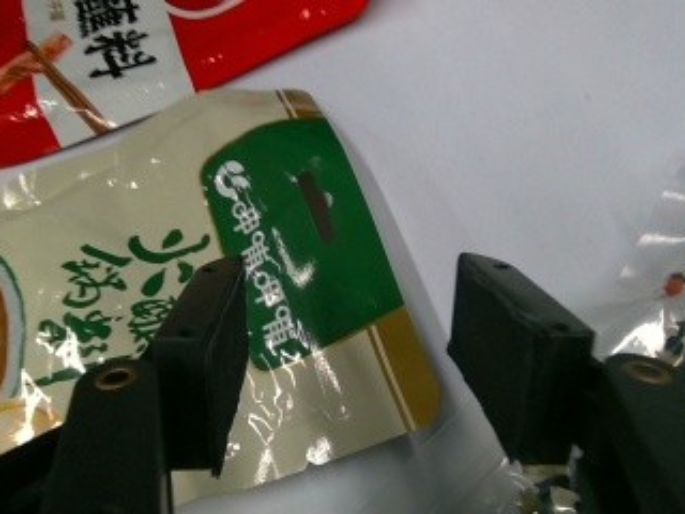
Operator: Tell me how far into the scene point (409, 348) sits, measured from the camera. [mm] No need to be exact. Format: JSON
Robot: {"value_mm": 113}
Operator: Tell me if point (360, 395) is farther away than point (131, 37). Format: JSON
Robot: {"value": false}
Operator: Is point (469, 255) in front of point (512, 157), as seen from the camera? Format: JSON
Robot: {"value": true}
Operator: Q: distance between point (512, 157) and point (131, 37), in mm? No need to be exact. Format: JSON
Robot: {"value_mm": 159}
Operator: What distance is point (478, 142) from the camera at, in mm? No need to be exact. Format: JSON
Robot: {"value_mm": 150}
